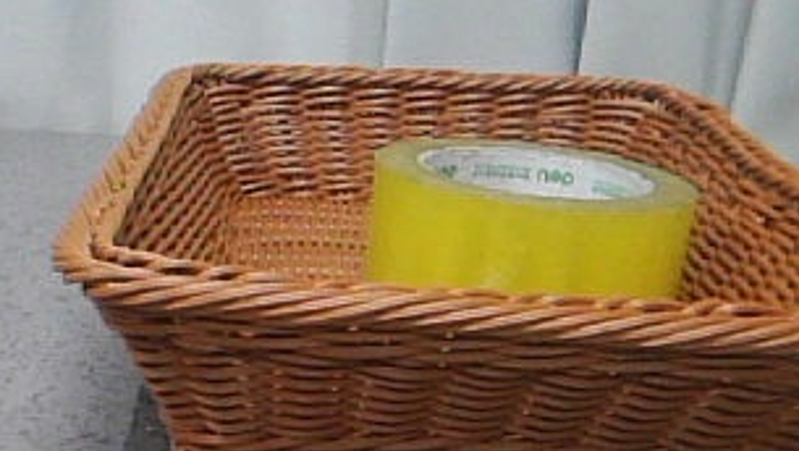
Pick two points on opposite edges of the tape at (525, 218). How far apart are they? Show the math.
Physical size ≈ 10.3 cm
Edge pixels: (373, 207), (689, 230)
Size in pixels = √((689 − 373)² + (230 − 207)²) = 317 px
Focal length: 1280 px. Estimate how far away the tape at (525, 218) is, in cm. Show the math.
Depth = focal length × physical size / size in pixels = 1280 × 10.3 / 317 = 41.6 cm
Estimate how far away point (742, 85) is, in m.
0.77
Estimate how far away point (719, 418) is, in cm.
32.6
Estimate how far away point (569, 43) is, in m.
0.76
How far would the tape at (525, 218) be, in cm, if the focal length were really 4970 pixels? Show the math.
Depth = focal length × physical size / size in pixels = 4970 × 10.3 / 317 = 161.5 cm
